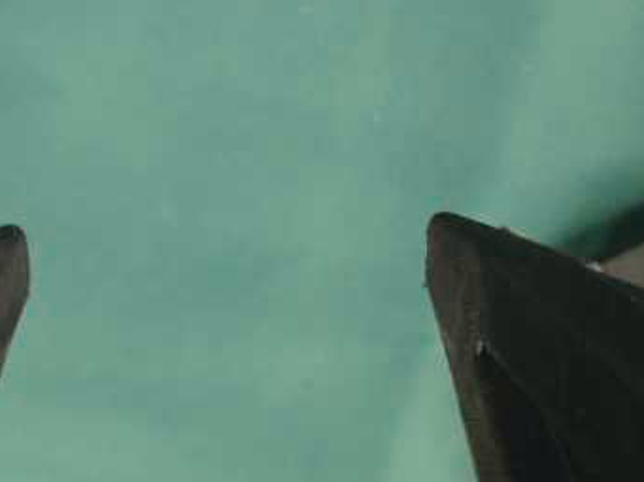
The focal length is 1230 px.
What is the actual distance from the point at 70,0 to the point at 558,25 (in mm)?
121

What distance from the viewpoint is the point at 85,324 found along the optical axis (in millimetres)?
342

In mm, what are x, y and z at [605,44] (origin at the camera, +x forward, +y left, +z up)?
(306, -69, 48)

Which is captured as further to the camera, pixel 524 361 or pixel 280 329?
pixel 280 329

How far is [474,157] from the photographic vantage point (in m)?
0.319

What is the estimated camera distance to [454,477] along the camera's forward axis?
363 millimetres

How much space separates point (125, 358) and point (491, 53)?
13.2 cm

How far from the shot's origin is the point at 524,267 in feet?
0.427

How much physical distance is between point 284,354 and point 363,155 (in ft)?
0.208

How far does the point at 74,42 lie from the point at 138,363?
95 millimetres

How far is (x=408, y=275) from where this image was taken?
1.096 ft

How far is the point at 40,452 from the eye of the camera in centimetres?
36.1

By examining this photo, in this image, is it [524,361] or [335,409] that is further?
[335,409]

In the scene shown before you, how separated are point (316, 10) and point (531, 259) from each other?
7.13 inches

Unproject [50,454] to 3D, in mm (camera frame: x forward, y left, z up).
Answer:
(361, 81, -63)

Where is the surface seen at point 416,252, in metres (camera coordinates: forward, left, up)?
(0.331, -0.025, -0.003)

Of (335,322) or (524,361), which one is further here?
(335,322)

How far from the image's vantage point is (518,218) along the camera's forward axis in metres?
0.326

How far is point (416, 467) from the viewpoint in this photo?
362 millimetres

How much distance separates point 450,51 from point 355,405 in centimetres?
10.6

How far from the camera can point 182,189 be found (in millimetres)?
324
